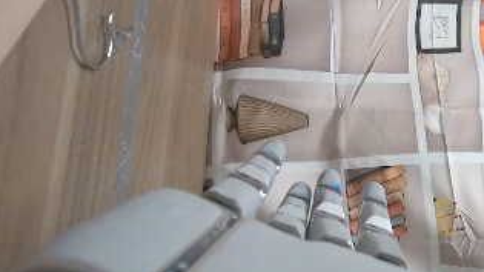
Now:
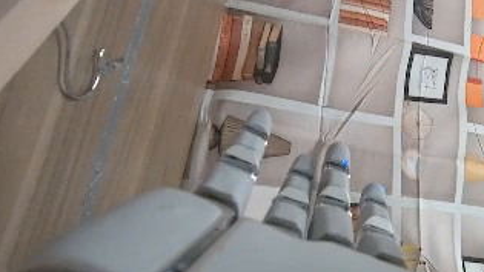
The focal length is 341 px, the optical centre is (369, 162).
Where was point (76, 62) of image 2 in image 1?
[86, 27]
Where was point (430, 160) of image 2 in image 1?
[453, 112]
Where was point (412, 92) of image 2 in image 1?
[425, 45]
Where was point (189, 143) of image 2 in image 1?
[207, 127]
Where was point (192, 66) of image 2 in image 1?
[198, 49]
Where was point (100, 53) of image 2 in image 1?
[109, 18]
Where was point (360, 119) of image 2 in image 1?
[375, 80]
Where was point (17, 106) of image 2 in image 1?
[34, 72]
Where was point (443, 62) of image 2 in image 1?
[452, 8]
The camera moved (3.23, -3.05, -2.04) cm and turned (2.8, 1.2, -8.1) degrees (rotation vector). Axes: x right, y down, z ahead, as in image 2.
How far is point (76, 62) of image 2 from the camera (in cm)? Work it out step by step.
In image 1: (86, 27)
Lens distortion: small, but non-square pixels can throw off triangulation
Depth by eye ≈ 24.7 cm
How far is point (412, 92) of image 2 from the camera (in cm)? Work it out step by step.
In image 1: (425, 45)
Lens distortion: small, but non-square pixels can throw off triangulation
Depth by eye ≈ 70.3 cm
